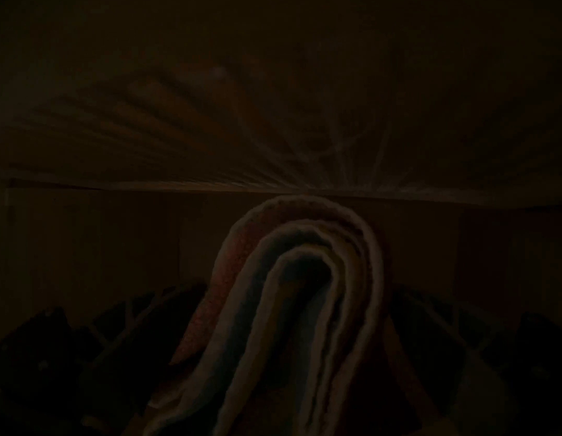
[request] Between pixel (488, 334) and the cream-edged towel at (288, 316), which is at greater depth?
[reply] Probably the cream-edged towel at (288, 316).
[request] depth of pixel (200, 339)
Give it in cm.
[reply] Roughly 11.9 centimeters from the viewpoint.
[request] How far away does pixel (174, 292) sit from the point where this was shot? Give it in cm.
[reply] 8.8 centimeters or so.
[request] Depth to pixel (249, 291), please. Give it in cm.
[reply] Approximately 10.7 centimeters.
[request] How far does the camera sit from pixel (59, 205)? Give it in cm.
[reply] 21.2 centimeters or so.
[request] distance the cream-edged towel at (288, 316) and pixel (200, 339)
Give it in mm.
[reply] It comes to 48 millimeters.
